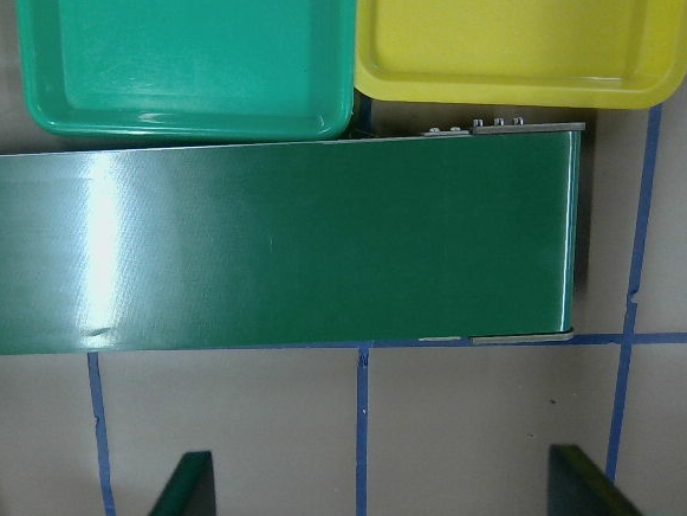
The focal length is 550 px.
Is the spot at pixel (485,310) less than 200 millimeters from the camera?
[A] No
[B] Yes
A

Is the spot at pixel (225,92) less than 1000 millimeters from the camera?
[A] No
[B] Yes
B

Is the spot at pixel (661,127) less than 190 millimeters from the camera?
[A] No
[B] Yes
A

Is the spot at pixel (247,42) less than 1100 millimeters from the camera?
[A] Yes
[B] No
A

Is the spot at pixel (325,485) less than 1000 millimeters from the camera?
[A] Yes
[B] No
A

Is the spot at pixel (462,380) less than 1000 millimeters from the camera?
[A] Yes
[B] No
A

